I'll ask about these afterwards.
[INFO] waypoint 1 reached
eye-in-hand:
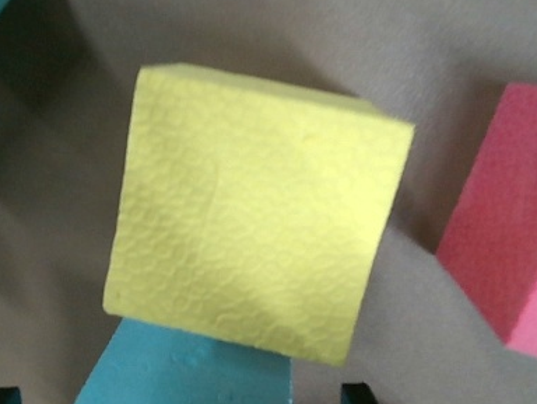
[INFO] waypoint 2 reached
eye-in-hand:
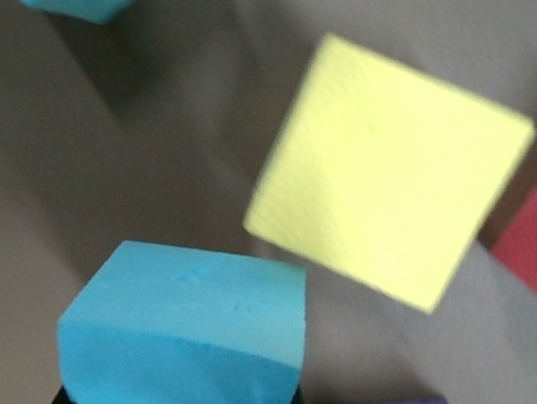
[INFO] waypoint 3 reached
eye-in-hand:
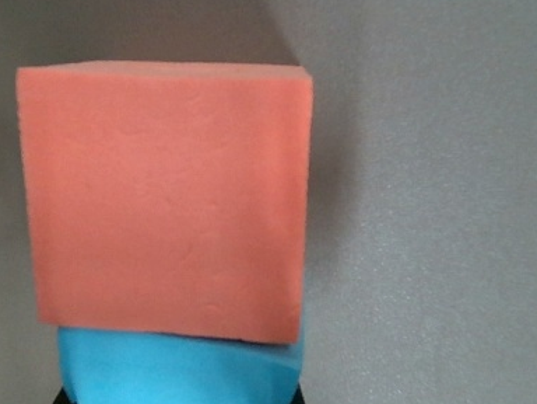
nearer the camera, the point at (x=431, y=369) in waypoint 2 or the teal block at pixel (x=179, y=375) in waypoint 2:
the teal block at pixel (x=179, y=375) in waypoint 2
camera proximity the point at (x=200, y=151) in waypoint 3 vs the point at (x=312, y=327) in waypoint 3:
the point at (x=200, y=151) in waypoint 3
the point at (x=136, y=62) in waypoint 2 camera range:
8.0 inches
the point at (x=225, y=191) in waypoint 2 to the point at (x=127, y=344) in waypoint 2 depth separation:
3.5 inches
